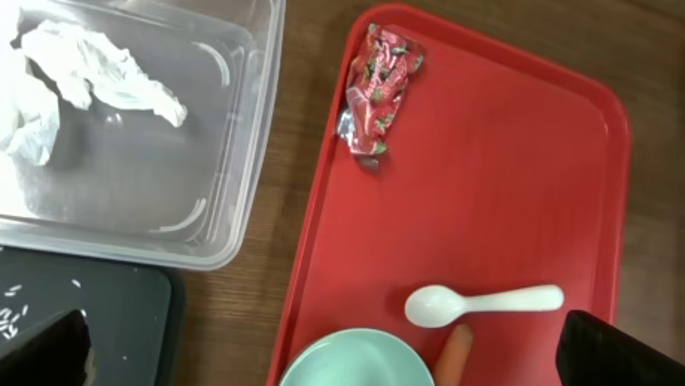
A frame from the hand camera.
How far into the scene is the spot at pixel (377, 352), counting from the camera?
[A] 20.9 centimeters
[B] 35.5 centimeters
[C] 7.2 centimeters
[D] 12.2 centimeters
Answer: [B]
the depth at the spot at pixel (236, 249)?
[A] 51.3 centimeters
[B] 26.3 centimeters
Answer: [B]
Which would the camera see as farther away: the spot at pixel (18, 182) or the spot at pixel (341, 137)?
[A] the spot at pixel (341, 137)
[B] the spot at pixel (18, 182)
Answer: [A]
Estimate how far from the lens the spot at pixel (307, 85) is.
[A] 39.4 centimeters
[B] 20.6 centimeters
[C] 75.6 centimeters
[D] 10.7 centimeters
Answer: [A]
ok so the spot at pixel (82, 271) and the spot at pixel (353, 152), which one is further away from the camera in this shot
[A] the spot at pixel (353, 152)
[B] the spot at pixel (82, 271)
Answer: [A]
How far is the spot at pixel (18, 182) located from the spot at pixel (341, 137)?
[A] 10.7 centimeters
[B] 23.5 centimeters
Answer: [B]
